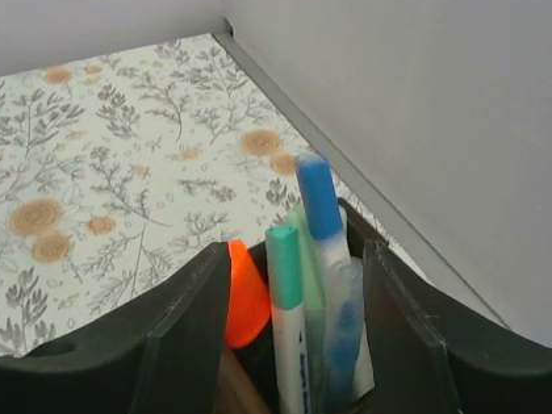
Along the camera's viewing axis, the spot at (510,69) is 30 centimetres out.
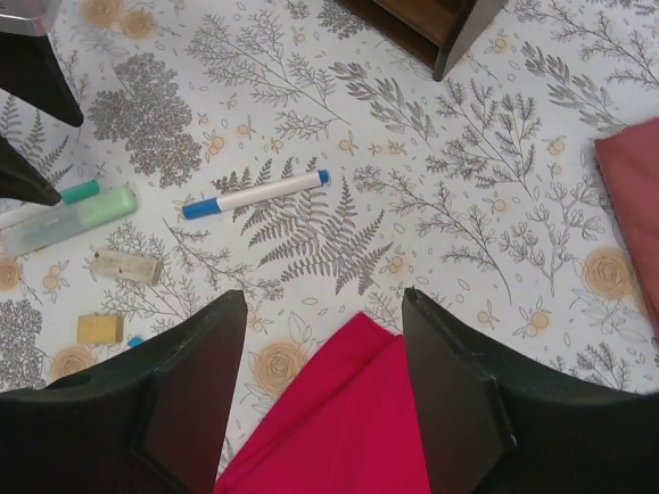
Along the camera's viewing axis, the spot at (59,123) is 39 centimetres out.
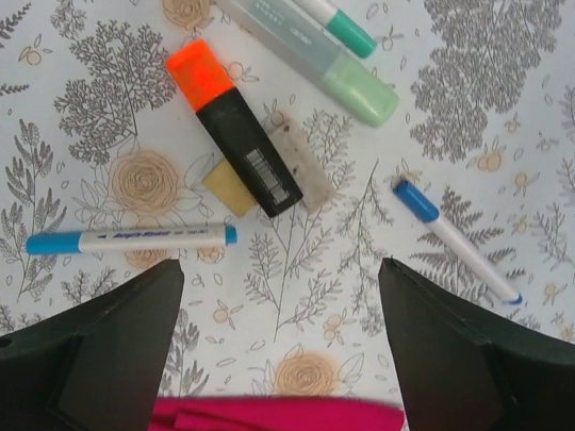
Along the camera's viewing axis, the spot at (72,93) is 23 centimetres out.
